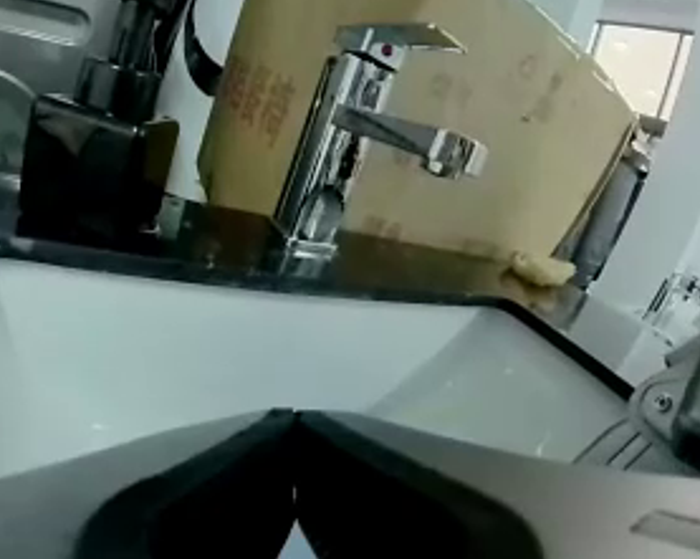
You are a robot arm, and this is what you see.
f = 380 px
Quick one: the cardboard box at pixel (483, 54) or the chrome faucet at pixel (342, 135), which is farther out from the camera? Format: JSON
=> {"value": "cardboard box"}
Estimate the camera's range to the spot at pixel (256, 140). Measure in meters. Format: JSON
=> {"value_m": 0.480}
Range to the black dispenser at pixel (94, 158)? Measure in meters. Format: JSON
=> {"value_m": 0.153}
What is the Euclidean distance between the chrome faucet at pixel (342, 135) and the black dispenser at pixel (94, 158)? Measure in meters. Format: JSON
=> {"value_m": 0.167}
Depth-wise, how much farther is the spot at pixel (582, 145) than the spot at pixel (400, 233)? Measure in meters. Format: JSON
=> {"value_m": 0.079}
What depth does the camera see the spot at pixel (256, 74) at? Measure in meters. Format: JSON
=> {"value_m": 0.489}
